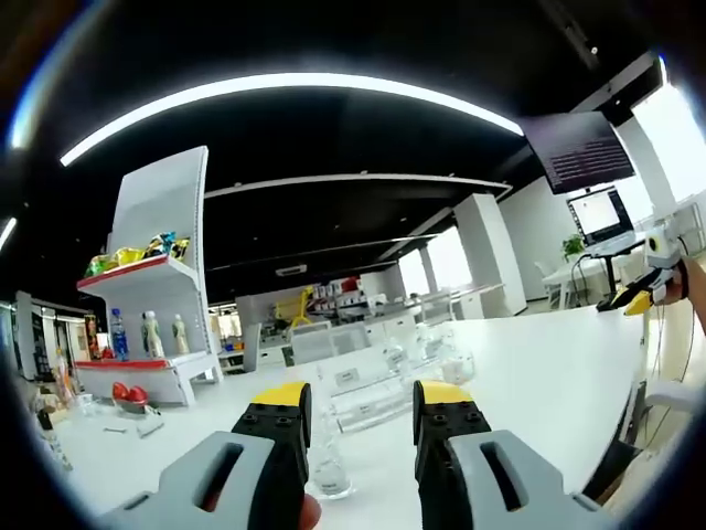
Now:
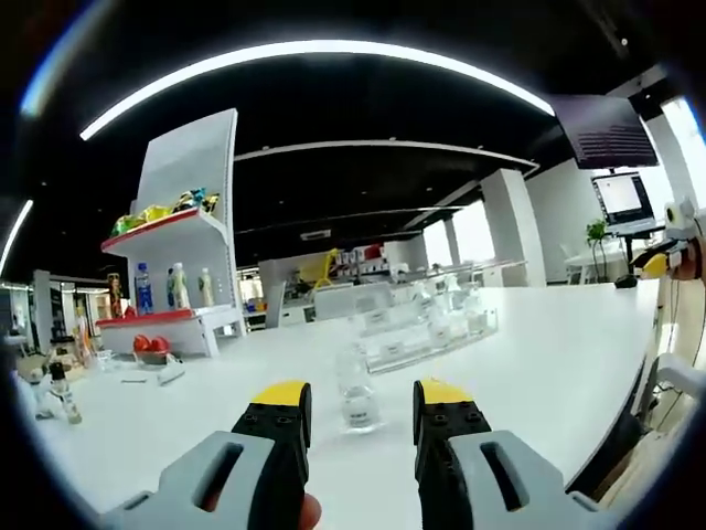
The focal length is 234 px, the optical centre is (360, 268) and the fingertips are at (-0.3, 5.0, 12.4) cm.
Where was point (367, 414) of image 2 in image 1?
[337, 485]
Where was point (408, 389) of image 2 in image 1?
[381, 450]
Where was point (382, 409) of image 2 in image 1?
[354, 472]
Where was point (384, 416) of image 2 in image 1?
[356, 481]
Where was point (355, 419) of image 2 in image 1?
[327, 488]
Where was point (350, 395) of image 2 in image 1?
[320, 464]
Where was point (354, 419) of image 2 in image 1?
[326, 488]
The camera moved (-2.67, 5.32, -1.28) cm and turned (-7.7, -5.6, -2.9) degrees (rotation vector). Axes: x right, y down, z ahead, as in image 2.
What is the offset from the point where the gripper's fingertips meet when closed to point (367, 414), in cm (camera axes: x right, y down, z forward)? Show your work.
Same point in image 1: (337, 485)
Lens distortion: too large to triangulate
Depth by eye ~ 22.5 cm
Right of the camera ~ 0.8 cm
Down from the camera ~ 16.3 cm
Offset = (right, down, depth) - fingertips = (0.8, 16.3, 22.5) - (-0.3, 5.0, 12.4) = (1.1, 11.3, 10.1) cm
Between the fingers? no
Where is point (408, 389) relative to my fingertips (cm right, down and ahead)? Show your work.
Same point in image 1: (381, 450)
Lens distortion: too large to triangulate
Depth by eye ~ 31.8 cm
Right of the camera ~ 7.4 cm
Down from the camera ~ 18.4 cm
Offset = (right, down, depth) - fingertips = (7.4, 18.4, 31.8) - (-0.3, 5.0, 12.4) = (7.7, 13.4, 19.4) cm
Between the fingers? no
